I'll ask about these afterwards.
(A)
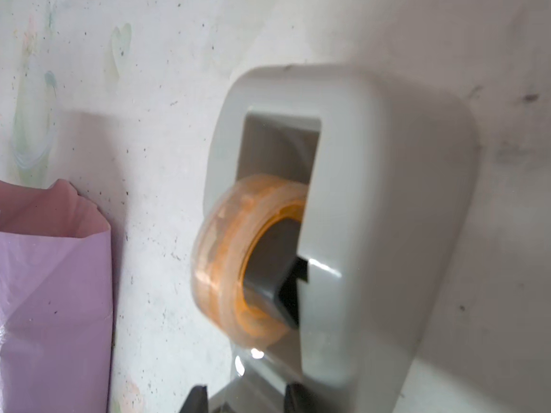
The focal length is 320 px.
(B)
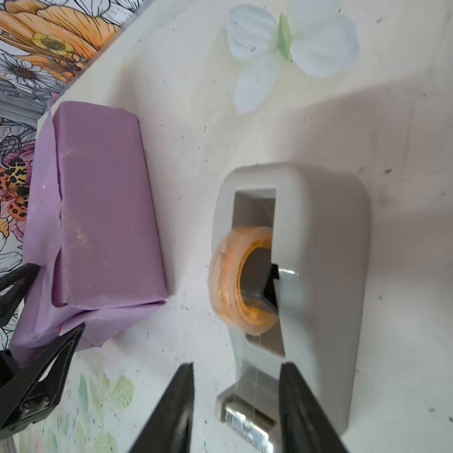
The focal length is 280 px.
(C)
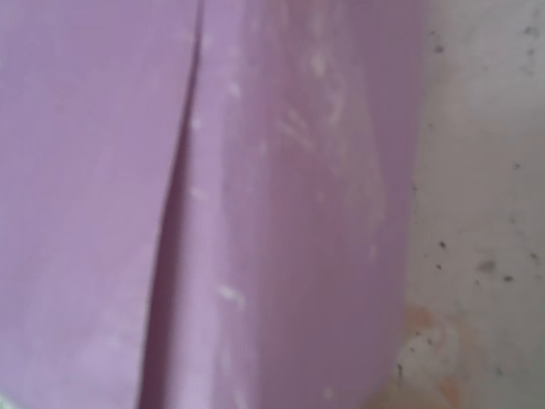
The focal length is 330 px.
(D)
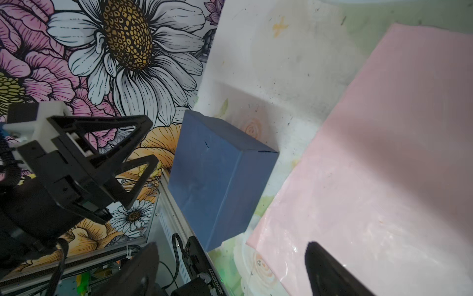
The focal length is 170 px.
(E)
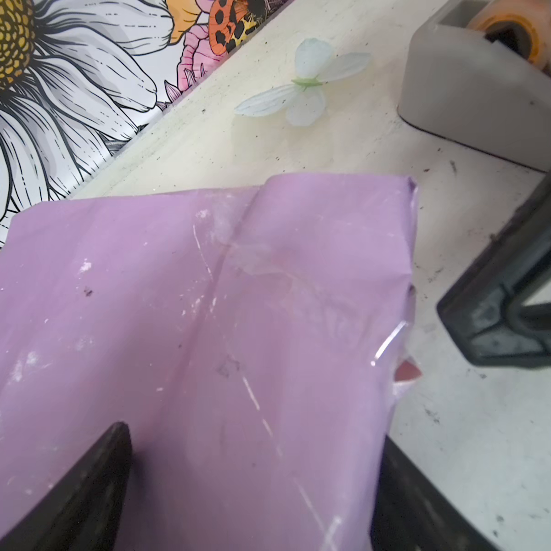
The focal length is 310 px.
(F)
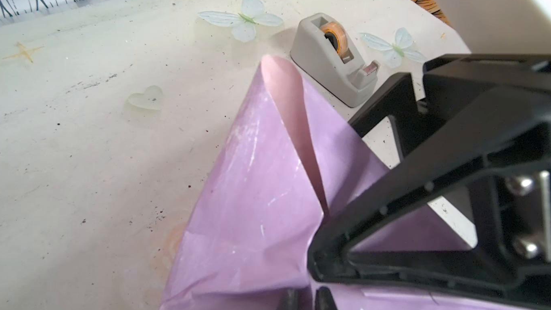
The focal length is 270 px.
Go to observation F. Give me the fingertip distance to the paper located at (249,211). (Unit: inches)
~1.5 in
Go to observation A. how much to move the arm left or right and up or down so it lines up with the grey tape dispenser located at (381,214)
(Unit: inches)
1.1 in to the right; 2.4 in up
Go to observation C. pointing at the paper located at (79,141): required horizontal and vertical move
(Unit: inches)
0.8 in to the left; 2.9 in up
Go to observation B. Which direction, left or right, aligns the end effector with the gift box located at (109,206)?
left
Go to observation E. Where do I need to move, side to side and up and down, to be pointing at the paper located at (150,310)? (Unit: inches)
1.4 in to the left; 0.8 in up
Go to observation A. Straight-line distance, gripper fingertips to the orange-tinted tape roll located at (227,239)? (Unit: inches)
~2.0 in
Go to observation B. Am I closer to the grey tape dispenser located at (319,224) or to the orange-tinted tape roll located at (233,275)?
the orange-tinted tape roll
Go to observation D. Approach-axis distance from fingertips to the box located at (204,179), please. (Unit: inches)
~4.4 in
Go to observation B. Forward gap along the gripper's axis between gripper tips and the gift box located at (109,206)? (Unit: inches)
~6.0 in
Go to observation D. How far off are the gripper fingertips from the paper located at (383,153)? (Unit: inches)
~5.9 in
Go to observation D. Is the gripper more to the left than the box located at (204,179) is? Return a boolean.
false
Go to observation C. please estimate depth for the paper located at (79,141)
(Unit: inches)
~1.9 in
